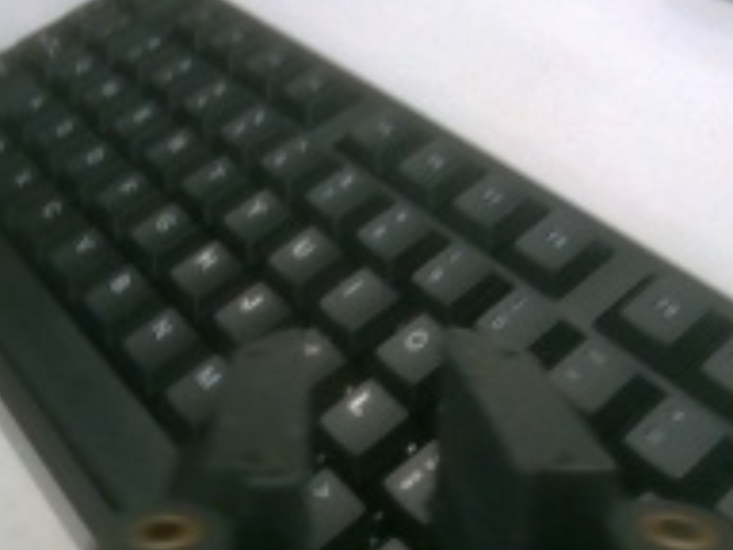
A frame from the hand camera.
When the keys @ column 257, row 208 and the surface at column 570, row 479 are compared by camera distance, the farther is the keys @ column 257, row 208.
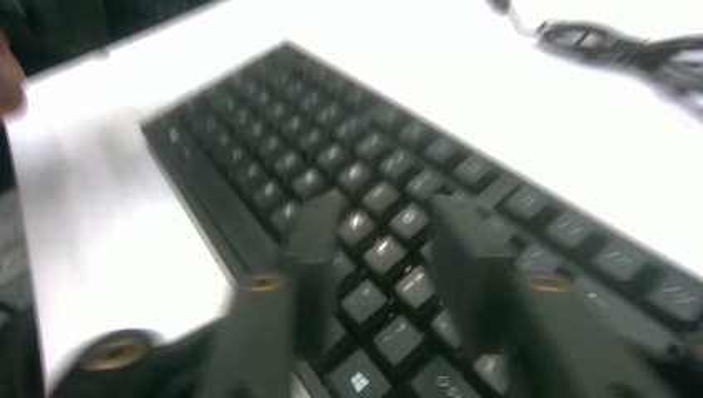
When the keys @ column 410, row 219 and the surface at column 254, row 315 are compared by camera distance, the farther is the keys @ column 410, row 219.
